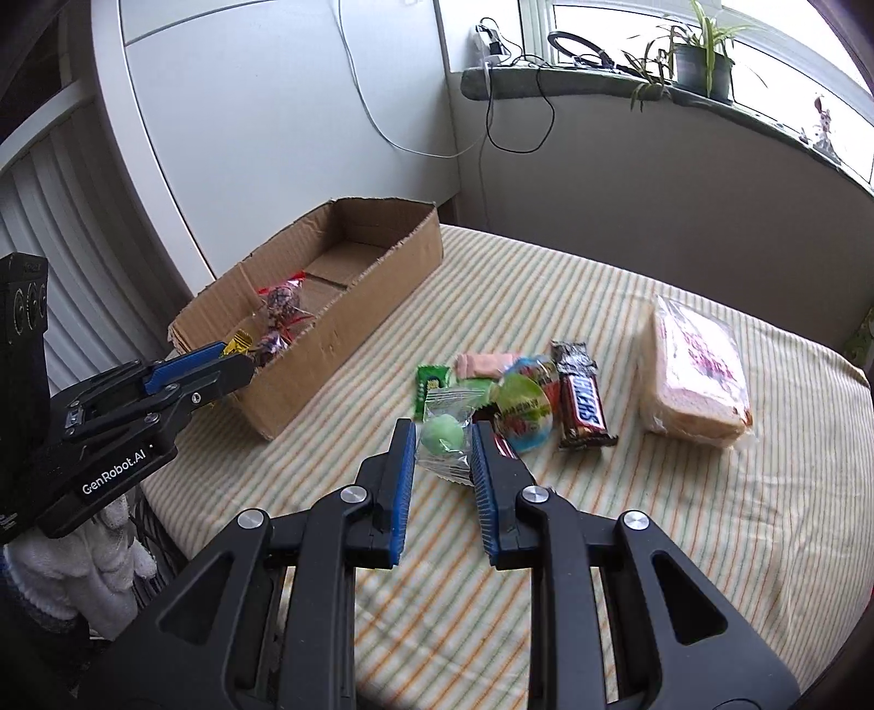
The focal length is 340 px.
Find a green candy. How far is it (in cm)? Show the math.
Position in the image: (441, 432)
Edge pixels: (421, 435), (464, 435)
Apparent size = 464 − 421 = 43 px
Real size ≈ 1.5 cm
Depth = focal length × real size / apparent size = 340 × 1.5 / 43 = 11.9 cm
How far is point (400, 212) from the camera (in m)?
0.34
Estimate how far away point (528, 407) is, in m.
0.20
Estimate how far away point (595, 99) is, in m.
0.46
